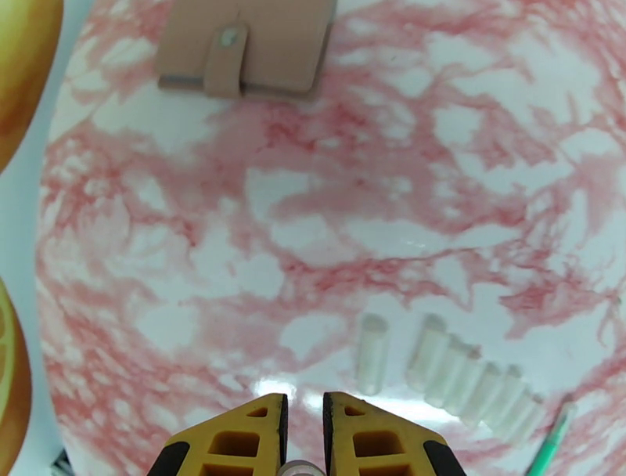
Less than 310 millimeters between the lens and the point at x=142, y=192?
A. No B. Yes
B

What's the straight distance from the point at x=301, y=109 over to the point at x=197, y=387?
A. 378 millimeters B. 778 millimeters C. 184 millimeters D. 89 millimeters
C

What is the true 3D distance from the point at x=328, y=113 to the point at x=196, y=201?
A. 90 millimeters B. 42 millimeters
A

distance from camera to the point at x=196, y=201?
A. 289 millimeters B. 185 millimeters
B

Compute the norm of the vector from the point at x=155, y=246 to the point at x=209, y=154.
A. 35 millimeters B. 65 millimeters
B

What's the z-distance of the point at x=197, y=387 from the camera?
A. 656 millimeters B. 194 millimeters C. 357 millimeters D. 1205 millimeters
B

